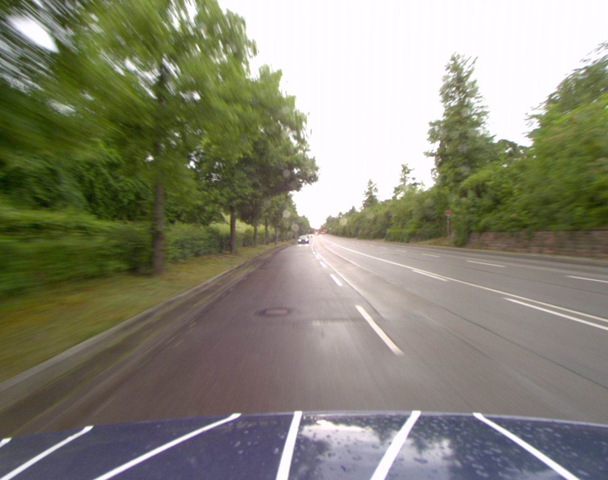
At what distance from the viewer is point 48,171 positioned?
346cm

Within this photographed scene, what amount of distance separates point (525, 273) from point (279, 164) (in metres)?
11.6

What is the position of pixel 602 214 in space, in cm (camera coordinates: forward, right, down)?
(1436, 1210, -105)

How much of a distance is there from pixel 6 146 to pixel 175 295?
5250 mm

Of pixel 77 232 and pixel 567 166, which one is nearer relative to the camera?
pixel 77 232

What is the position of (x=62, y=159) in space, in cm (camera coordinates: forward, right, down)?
(369, -258, -86)

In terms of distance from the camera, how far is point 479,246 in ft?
75.3

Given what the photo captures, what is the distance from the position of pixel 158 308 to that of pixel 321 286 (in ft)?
18.8

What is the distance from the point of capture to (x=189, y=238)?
1364cm

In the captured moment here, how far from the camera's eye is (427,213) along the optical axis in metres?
36.4

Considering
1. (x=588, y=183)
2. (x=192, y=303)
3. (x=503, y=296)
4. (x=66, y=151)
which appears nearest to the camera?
(x=66, y=151)

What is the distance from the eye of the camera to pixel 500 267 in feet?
48.7

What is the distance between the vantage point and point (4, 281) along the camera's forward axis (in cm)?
509

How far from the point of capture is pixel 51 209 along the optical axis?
1303 cm

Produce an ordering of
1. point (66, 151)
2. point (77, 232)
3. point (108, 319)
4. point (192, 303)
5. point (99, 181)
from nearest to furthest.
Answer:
point (66, 151), point (108, 319), point (192, 303), point (77, 232), point (99, 181)

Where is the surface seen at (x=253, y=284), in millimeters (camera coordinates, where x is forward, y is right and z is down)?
(11828, -1739, 1515)

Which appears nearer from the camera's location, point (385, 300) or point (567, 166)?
point (385, 300)

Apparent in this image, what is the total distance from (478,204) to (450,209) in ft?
28.6

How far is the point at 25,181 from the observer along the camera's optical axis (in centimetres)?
1212

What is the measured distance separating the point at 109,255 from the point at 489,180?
2249cm

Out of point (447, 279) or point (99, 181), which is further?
point (99, 181)

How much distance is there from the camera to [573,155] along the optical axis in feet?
50.1

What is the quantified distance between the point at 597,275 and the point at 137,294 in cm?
1373
